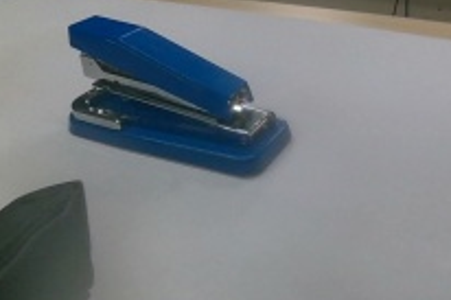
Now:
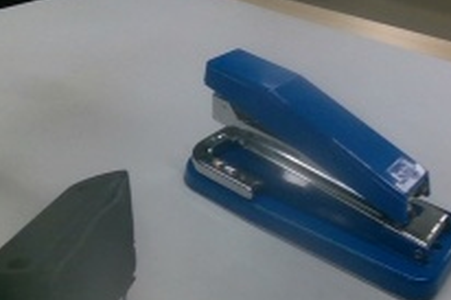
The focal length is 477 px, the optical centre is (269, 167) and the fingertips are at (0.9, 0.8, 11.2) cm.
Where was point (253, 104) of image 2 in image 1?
[109, 54]
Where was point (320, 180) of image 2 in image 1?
[170, 104]
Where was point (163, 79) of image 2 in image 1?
[51, 63]
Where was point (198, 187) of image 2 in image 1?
[79, 132]
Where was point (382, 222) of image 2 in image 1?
[216, 123]
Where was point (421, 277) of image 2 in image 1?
[247, 156]
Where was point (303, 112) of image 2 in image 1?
[145, 51]
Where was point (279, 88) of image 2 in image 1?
[125, 37]
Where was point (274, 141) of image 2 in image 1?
[133, 82]
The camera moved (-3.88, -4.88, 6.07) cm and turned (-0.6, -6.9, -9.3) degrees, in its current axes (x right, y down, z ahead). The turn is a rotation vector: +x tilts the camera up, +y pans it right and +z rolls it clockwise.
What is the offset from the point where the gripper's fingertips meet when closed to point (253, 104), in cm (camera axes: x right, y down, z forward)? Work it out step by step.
In image 1: (109, 54)
Lens distortion: small
Without the rotation = (109, 54) rotated by (0.6, 6.9, 9.3) degrees = (190, 33)
Parallax in y = 33 - 104 = -71 px
Pixels from centre = 33 - 167 = -134 px
Depth = (focal length · move down - pixels from centre · move ahead) / parallax = (477 · (-4.88) - (-134) · 6.07) / (-71) = (-2327.76 - (-813.38)) / (-71) = -1514.38 / (-71) = 21.3 cm
Right of the camera = (x - centre x) · depth / focal length = (253 - 269) · 21.3 / 477 = -0.7 cm
Down from the camera = (y - centre y) · depth / focal length = (104 - 167) · 21.3 / 477 = -2.8 cm
Offset = (right, down, depth) - fingertips = (-0.7, -2.8, 21.3) - (0.9, 0.8, 11.2) = (-1.6, -3.6, 10.1) cm
Would closing now pinch that exact spot? no
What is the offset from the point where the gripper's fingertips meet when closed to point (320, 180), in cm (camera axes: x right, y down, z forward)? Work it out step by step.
In image 1: (170, 104)
Lens distortion: small
Without the rotation = (170, 104) rotated by (0.6, 6.9, 9.3) degrees = (240, 90)
Parallax in y = 90 - 180 = -90 px
Pixels from centre = 90 - 167 = -77 px
Depth = (focal length · move down - pixels from centre · move ahead) / parallax = (477 · (-4.88) - (-77) · 6.07) / (-90) = (-2327.76 - (-467.39)) / (-90) = -1860.37 / (-90) = 20.7 cm
Right of the camera = (x - centre x) · depth / focal length = (320 - 269) · 20.7 / 477 = 2.2 cm
Down from the camera = (y - centre y) · depth / focal length = (180 - 167) · 20.7 / 477 = 0.6 cm
Offset = (right, down, depth) - fingertips = (2.2, 0.6, 20.7) - (0.9, 0.8, 11.2) = (1.3, -0.2, 9.5) cm
Would closing now pinch that exact spot? no
